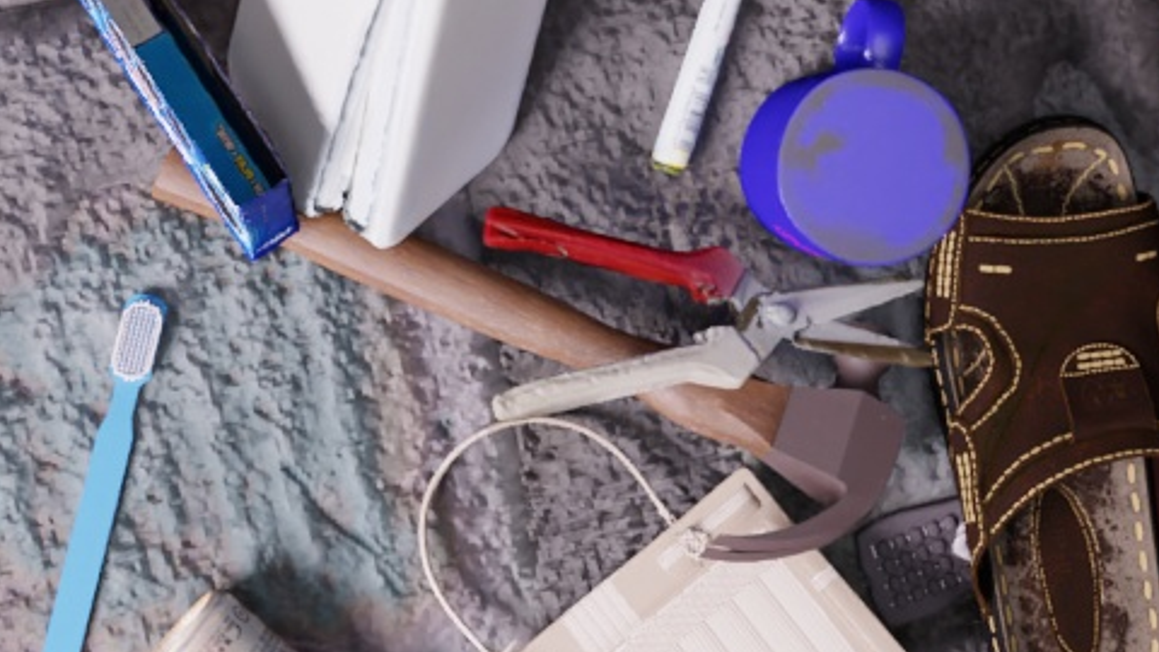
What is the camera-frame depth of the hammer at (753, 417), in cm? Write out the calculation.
Edge pixels: (148, 190), (902, 441)
Real size parallel to the image plane ≈ 32.6 cm
Apparent size = √((902 − 148)² + (441 − 190)²) = 795 px
Focal length ≈ 2220 px
Distance = focal length × real size ÷ apparent size = 2220 × 32.6 ÷ 795 = 91.0 cm
